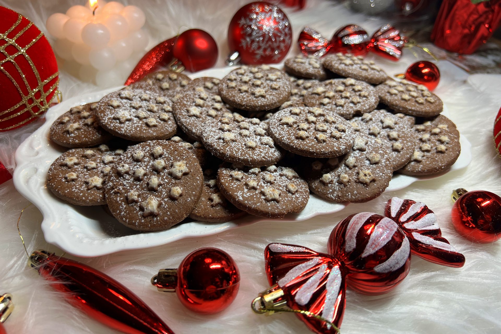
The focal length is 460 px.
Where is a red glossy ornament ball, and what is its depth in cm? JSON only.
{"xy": [371, 252], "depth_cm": 27.0}
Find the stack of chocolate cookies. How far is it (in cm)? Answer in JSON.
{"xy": [248, 141], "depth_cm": 30.7}
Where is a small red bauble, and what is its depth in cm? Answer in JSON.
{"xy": [202, 280], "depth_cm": 25.7}
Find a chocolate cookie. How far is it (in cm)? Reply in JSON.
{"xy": [154, 185], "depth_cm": 28.7}
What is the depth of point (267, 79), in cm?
36.7
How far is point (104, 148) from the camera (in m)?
0.324
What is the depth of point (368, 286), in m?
0.275
